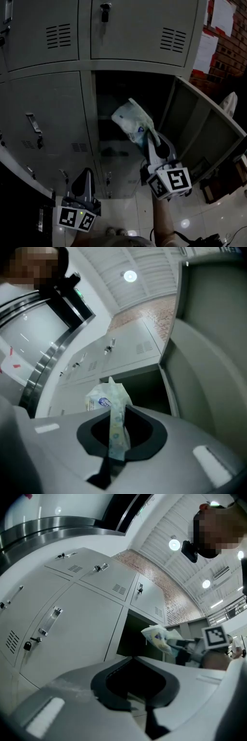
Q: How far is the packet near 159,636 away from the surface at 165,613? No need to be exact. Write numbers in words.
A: thirty-two centimetres
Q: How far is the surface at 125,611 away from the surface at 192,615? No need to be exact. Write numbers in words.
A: two hundred ninety centimetres
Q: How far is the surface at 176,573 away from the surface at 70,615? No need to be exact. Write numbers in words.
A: four hundred forty-four centimetres
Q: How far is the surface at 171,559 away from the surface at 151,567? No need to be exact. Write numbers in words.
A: one hundred fifty-five centimetres
